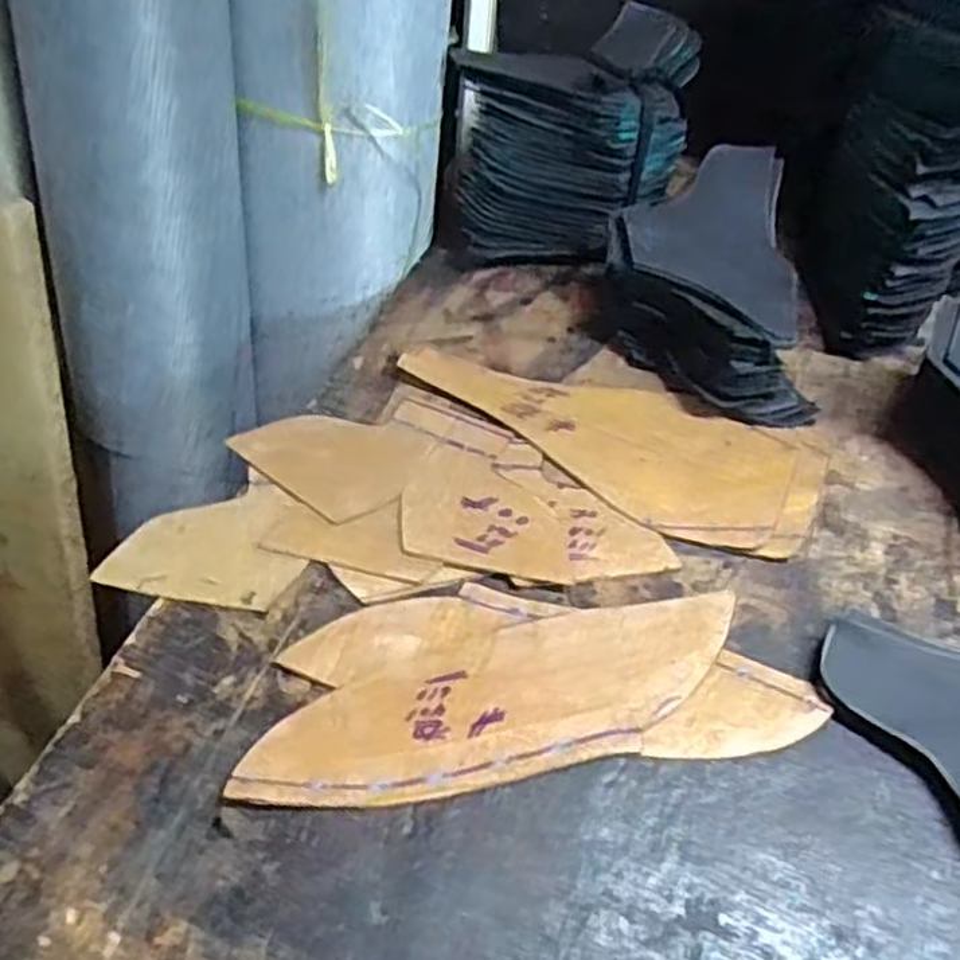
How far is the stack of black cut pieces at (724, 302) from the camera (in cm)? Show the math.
Opposite edges: (715, 146), (756, 425)
True size ≈ 15.1 cm
Size in pixels = sqrt((756 - 715)^2 + (425 - 146)^2) = 282 px
Focal length ≈ 900 px
Distance from the camera = focal length * true size / size in pixels = 900 * 15.1 / 282 = 48.2 cm
